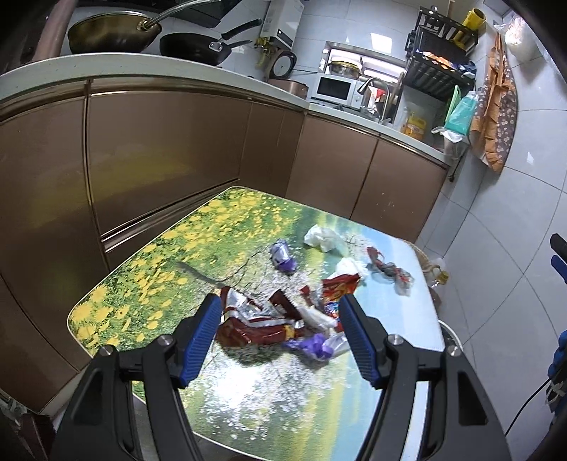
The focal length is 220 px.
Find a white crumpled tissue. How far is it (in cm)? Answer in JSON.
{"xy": [322, 238], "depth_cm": 45.0}
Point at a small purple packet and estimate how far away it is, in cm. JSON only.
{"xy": [281, 254], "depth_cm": 37.9}
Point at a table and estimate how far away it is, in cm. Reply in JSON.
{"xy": [149, 283], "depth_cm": 28.5}
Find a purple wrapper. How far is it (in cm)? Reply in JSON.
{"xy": [314, 346], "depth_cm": 23.1}
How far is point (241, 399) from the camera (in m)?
0.18
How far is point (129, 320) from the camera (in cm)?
22.3
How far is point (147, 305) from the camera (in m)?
0.25
